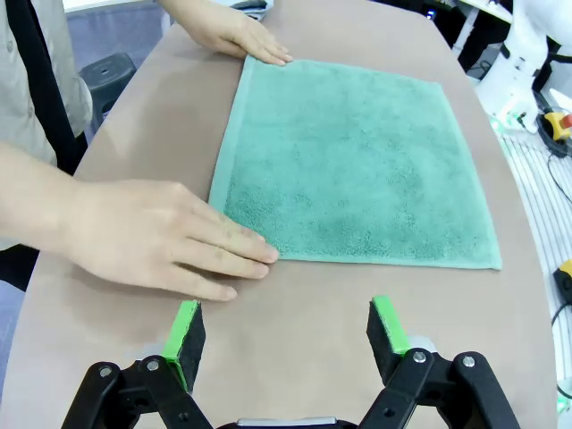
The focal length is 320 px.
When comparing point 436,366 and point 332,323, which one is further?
point 332,323

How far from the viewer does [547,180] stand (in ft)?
2.028

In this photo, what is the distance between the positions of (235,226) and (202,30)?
33.3 centimetres

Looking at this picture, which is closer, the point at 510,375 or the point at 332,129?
the point at 510,375

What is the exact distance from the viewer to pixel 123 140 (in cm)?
36.2

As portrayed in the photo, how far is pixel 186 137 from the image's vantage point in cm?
37.3

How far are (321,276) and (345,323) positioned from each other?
4.9cm

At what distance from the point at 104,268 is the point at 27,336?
5.54 inches

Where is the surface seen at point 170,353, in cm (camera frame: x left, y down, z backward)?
(3.9, 4.6, -10.1)

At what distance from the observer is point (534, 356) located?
0.263 meters

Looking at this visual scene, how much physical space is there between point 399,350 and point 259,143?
0.314m

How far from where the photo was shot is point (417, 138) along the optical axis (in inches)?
16.20

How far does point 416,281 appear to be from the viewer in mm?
302

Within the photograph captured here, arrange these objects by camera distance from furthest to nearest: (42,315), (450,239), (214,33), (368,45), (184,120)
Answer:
(368,45) → (214,33) → (184,120) → (450,239) → (42,315)

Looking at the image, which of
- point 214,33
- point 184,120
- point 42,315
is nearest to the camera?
point 42,315

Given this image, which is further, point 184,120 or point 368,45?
point 368,45

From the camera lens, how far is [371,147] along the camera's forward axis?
392mm

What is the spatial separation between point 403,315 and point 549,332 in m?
0.211

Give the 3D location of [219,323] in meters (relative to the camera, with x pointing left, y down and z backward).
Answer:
(0.056, 0.088, -0.265)

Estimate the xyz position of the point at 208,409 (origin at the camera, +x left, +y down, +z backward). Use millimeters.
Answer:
(61, 153, -226)

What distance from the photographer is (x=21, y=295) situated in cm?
104.2

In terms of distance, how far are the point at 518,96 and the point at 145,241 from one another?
2.787 feet

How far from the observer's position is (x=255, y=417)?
22.6 centimetres
